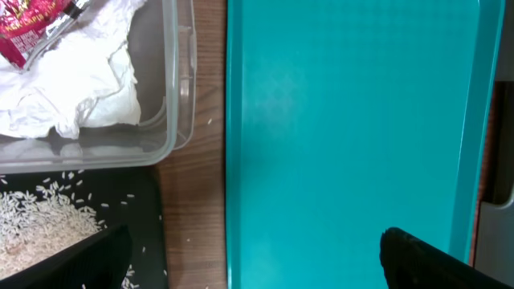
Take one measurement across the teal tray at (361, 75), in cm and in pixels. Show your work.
True size ≈ 30.0 cm
Edge pixels: (226, 144), (483, 144)
Size in the image = 483 - 226 = 257 px
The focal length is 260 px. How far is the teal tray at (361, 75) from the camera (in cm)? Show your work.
Distance = focal length × true size / size in the image = 260 × 30.0 / 257 = 30.4 cm
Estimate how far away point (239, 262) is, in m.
0.296
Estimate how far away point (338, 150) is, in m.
0.294
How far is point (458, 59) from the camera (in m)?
0.299
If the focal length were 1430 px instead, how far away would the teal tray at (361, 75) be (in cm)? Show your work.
Distance = focal length × true size / size in the image = 1430 × 30.0 / 257 = 166.9 cm
